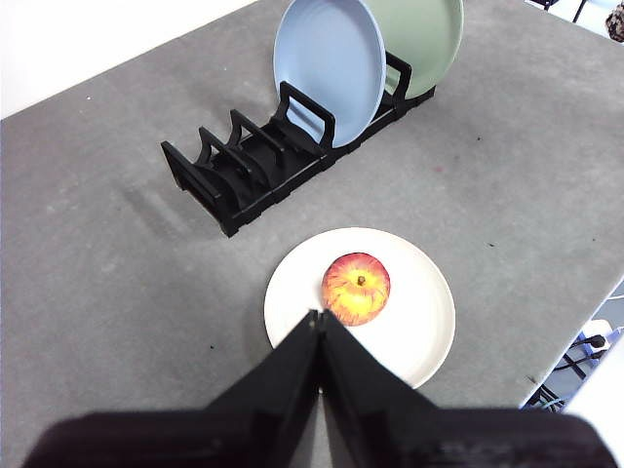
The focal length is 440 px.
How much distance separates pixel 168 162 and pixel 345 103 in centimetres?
24.6

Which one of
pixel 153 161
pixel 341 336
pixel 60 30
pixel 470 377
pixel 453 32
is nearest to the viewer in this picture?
pixel 341 336

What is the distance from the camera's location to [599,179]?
599mm

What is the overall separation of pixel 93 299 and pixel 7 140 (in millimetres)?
338

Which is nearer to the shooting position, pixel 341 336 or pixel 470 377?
pixel 341 336

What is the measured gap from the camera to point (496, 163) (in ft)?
2.037

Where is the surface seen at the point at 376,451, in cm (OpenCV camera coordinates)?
(0.8, 2.9, 6.0)

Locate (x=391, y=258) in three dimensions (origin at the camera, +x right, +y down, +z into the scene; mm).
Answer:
(86, 29, 528)

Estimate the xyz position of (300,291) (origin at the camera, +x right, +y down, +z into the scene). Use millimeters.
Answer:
(-21, 65, 510)

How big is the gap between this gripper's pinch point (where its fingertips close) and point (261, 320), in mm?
372

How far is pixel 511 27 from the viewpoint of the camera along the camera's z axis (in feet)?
2.653

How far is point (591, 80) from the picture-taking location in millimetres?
719

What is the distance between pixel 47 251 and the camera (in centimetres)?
55.0

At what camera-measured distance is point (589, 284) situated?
0.510 meters

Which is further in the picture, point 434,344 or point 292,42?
point 292,42

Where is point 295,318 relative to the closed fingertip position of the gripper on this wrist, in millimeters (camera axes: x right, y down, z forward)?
(-26, 66, 359)

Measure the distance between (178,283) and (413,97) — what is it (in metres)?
0.432

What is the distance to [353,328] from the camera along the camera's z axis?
1.574ft

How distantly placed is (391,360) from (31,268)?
43.7 cm

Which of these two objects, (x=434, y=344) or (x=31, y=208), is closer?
(x=434, y=344)

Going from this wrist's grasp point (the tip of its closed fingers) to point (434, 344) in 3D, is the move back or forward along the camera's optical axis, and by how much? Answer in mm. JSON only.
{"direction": "forward", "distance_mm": 333}

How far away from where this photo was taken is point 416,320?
483 millimetres

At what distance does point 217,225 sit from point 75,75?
0.409 metres

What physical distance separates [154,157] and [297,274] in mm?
291

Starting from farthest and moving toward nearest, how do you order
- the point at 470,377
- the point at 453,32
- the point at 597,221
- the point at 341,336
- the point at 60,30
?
the point at 60,30 > the point at 453,32 > the point at 597,221 > the point at 470,377 > the point at 341,336

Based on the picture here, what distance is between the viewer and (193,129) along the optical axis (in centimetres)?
67.5

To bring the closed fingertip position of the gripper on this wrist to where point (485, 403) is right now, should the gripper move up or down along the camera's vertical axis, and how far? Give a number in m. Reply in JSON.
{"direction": "down", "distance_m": 0.139}
